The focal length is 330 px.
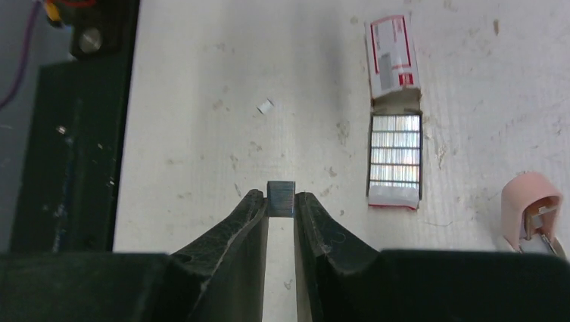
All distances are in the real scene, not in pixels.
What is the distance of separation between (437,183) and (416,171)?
0.059ft

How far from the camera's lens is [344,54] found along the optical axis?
283 millimetres

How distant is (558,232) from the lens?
0.690ft

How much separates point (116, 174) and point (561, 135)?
0.382 metres

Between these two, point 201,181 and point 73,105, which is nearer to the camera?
point 201,181

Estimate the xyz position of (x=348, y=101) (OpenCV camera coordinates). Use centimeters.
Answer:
(5.3, -4.9, 27.3)

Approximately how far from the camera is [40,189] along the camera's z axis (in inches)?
14.24

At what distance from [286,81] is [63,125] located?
0.264m

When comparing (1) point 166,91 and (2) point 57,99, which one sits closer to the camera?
(1) point 166,91

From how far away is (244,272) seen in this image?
6.7cm

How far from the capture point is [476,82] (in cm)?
24.4

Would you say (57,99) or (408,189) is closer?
(408,189)

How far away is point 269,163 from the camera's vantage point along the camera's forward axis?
0.934ft

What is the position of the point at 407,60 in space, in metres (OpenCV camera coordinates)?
(0.091, -0.075, 0.243)

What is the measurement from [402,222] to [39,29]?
0.492 meters

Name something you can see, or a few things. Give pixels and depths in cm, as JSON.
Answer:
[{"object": "box", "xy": [395, 160], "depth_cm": 24.5}, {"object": "short staple strip", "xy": [281, 190], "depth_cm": 15.2}, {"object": "pink block", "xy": [527, 202], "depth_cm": 16.0}, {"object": "stray staple", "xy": [266, 107], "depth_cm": 29.6}]

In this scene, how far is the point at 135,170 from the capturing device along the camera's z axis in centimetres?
32.9

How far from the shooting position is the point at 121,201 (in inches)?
12.88
